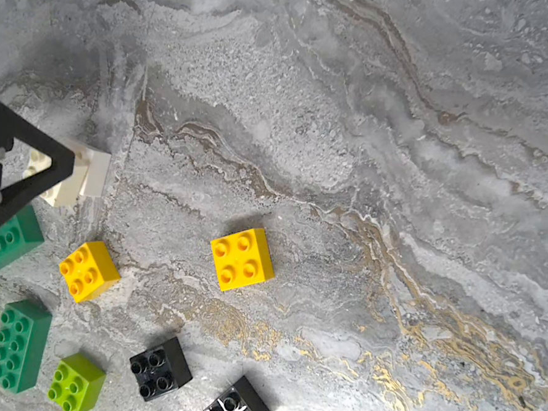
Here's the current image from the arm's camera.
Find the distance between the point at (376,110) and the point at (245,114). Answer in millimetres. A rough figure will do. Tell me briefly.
approx 85 millimetres

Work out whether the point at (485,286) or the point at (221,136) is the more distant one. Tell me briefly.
Looks like the point at (221,136).

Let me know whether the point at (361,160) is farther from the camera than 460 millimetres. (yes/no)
No.

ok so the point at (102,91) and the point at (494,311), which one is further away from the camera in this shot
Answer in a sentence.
The point at (102,91) lies farther out.

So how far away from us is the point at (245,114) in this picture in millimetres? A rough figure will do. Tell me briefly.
About 286 millimetres from the camera.

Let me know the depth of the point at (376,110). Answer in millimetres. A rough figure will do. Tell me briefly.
Roughly 258 millimetres from the viewpoint.

